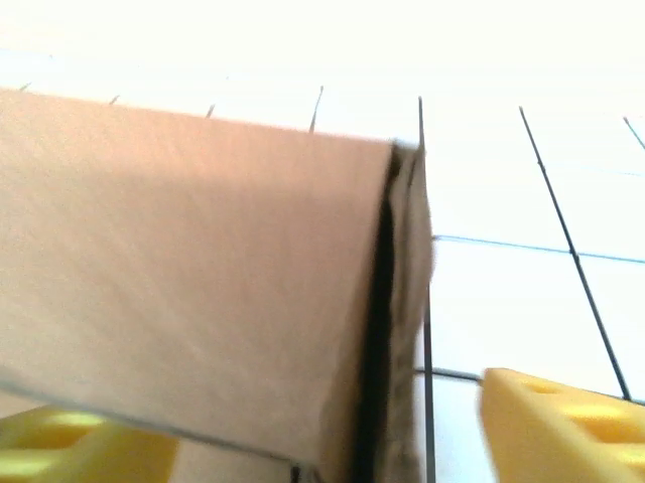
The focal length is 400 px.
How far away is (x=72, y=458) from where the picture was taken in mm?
58

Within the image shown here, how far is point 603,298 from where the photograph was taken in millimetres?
239

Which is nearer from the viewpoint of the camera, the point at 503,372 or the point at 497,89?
the point at 503,372

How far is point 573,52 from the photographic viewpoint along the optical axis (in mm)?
389

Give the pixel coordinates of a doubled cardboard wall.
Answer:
(202, 271)

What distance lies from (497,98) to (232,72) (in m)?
0.279

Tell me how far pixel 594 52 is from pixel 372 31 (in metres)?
0.218

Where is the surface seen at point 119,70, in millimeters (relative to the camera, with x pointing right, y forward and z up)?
(-214, 416, 185)

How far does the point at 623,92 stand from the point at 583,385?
0.355 m

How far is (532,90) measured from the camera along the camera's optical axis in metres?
0.415

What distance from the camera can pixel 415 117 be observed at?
1.225 feet

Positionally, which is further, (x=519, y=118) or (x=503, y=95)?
(x=503, y=95)

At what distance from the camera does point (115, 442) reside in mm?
68

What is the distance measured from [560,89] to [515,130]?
0.330ft

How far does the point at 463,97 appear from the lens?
0.406 meters

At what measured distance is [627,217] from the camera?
0.290 metres

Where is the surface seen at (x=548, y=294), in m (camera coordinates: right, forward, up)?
(0.137, 0.239, -0.029)

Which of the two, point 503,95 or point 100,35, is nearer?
point 503,95
